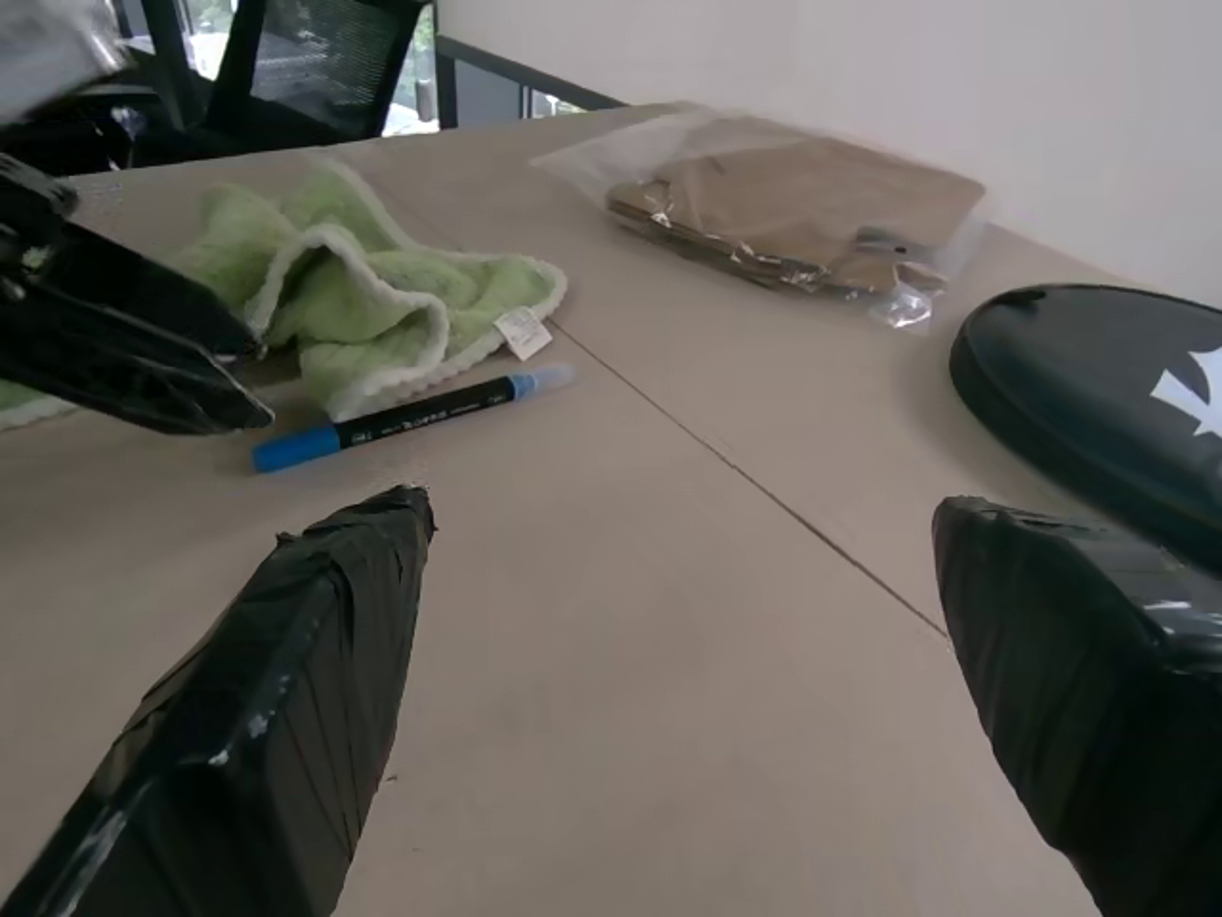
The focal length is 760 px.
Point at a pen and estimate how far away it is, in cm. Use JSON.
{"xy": [325, 440], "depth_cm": 29.8}
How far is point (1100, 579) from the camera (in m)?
0.069
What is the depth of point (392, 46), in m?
0.926
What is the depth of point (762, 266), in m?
0.447
